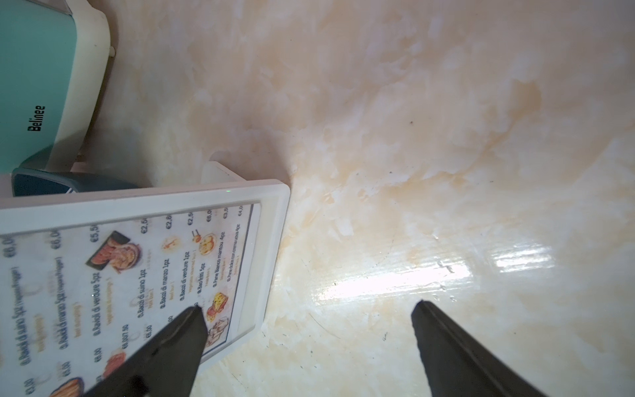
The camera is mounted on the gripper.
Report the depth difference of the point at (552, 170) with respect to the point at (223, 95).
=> -0.094 m.
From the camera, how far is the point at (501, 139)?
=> 0.133 m.
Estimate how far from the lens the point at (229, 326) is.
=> 0.205 m.
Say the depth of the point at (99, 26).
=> 0.250 m.
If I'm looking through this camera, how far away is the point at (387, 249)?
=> 0.174 m.
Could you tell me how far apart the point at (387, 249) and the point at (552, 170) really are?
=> 0.105 m.
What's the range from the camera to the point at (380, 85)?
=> 0.157 m.
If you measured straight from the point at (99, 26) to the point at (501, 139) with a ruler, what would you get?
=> 0.399 m.
